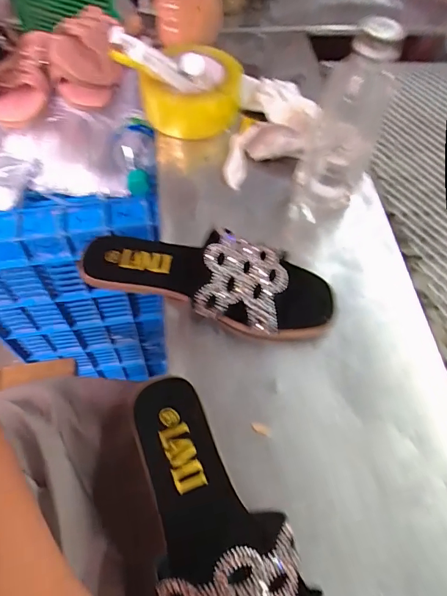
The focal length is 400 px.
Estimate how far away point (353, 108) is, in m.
0.346
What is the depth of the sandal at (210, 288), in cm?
36.8
